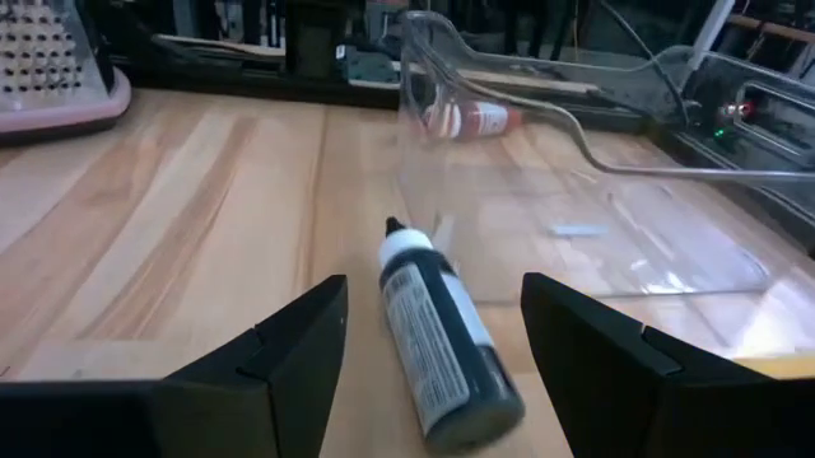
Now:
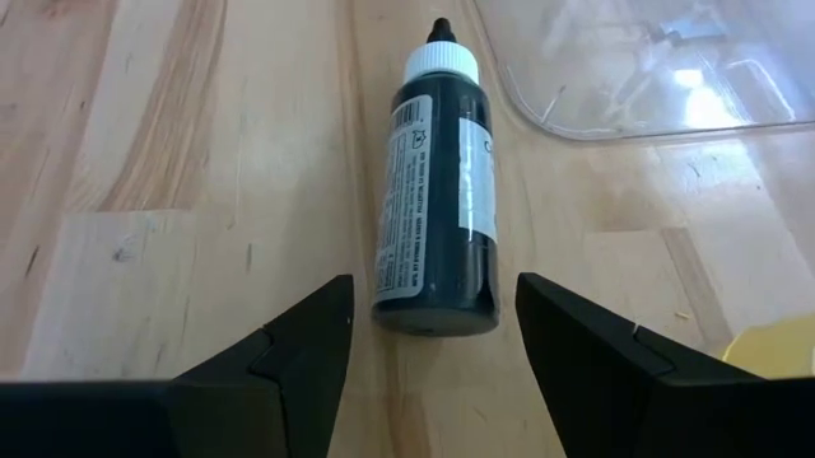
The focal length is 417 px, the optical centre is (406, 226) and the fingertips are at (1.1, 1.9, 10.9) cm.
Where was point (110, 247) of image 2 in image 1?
[73, 367]
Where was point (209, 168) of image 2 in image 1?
[178, 311]
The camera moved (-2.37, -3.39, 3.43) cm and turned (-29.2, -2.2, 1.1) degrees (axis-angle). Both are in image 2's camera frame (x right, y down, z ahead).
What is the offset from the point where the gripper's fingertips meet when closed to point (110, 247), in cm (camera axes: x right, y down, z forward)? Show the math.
In image 1: (73, 367)
Lens distortion: small
Corrected for the turn = (73, 367) rotated by (29.2, 2.2, -1.1) degrees = (111, 154)
Shift in y = 154 - 247 = -93 px
Pixels from centre = 154 - 226 = -72 px
Depth = (focal length * move down - pixels from centre * move ahead) / shift = (417 * (-3.39) - (-72) * 3.43) / (-93) = (-1413.63 - (-246.96)) / (-93) = -1166.67 / (-93) = 12.5 cm
Right of the camera = (x - centre x) * depth / focal length = (110 - 406) * 12.5 / 417 = -8.9 cm
Down from the camera = (y - centre y) * depth / focal length = (247 - 226) * 12.5 / 417 = 0.6 cm
Offset = (right, down, depth) - fingertips = (-8.9, 0.6, 12.5) - (1.1, 1.9, 10.9) = (-10.0, -1.3, 1.6) cm
Would closing now pinch that exact spot? no
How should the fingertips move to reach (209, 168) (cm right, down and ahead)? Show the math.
In image 1: (178, 311)
Lens distortion: small
Corrected for the turn = (178, 311) rotated by (29.2, 2.2, -1.1) degrees = (193, 98)
Shift in y = 98 - 168 = -70 px
Pixels from centre = 98 - 226 = -128 px
Depth = (focal length * move down - pixels from centre * move ahead) / shift = (417 * (-3.39) - (-128) * 3.43) / (-70) = (-1413.63 - (-439.04)) / (-70) = -974.59 / (-70) = 13.9 cm
Right of the camera = (x - centre x) * depth / focal length = (209 - 406) * 13.9 / 417 = -6.6 cm
Down from the camera = (y - centre y) * depth / focal length = (168 - 226) * 13.9 / 417 = -1.9 cm
Offset = (right, down, depth) - fingertips = (-6.6, -1.9, 13.9) - (1.1, 1.9, 10.9) = (-7.7, -3.8, 3.0) cm
Would closing now pinch that exact spot? no
